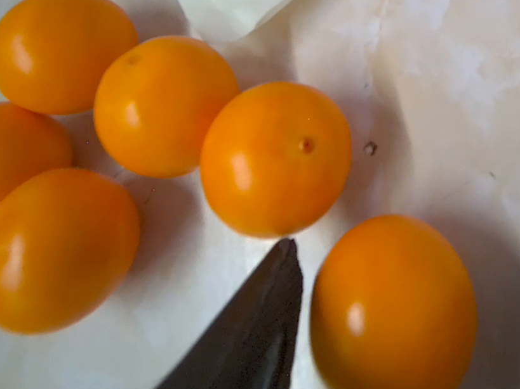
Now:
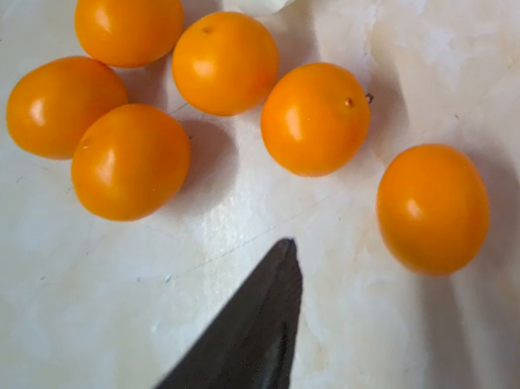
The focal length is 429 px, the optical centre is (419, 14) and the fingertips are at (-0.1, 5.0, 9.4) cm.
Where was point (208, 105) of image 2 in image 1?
[141, 166]
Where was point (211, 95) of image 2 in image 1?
[141, 153]
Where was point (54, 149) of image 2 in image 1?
out of view
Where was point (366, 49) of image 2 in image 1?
[366, 79]
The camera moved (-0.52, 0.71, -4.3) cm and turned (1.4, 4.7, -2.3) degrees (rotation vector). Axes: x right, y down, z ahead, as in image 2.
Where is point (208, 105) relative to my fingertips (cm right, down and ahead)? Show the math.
Same point in image 1: (141, 166)
Lens distortion: small
With the camera's turn undone = (141, 166) rotated by (-1.4, -4.7, 2.3) degrees = (79, 175)
Shift in x = 79 − 208 = -129 px
Pixels from centre = 79 − 419 = -340 px
Depth = (focal length × move right − pixels from centre × move ahead) ÷ shift = (429 × (-0.52) − (-340) × (-4.3)) ÷ (-129) = (-223.08 − 1462) ÷ (-129) = -1685.08 ÷ (-129) = 13.1 cm
Right of the camera ≈ -6.4 cm
Down from the camera ≈ 2.6 cm
From the fingertips = (right, down, depth) − fingertips = (-6.4, 2.6, 13.1) − (-0.1, 5.0, 9.4) = (-6.3, -2.4, 3.7) cm
Would the fingertips close on that exact spot? no
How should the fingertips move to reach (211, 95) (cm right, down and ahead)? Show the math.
Same point in image 1: (141, 153)
Lens distortion: small
With the camera's turn undone = (141, 153) rotated by (-1.4, -4.7, 2.3) degrees = (79, 161)
Shift in x = 79 − 211 = -132 px
Pixels from centre = 79 − 419 = -340 px
Depth = (focal length × move right − pixels from centre × move ahead) ÷ shift = (429 × (-0.52) − (-340) × (-4.3)) ÷ (-132) = (-223.08 − 1462) ÷ (-132) = -1685.08 ÷ (-132) = 12.8 cm
Right of the camera ≈ -6.2 cm
Down from the camera ≈ 2.2 cm
From the fingertips = (right, down, depth) − fingertips = (-6.2, 2.2, 12.8) − (-0.1, 5.0, 9.4) = (-6.1, -2.8, 3.4) cm
Would the fingertips close on that exact spot? no
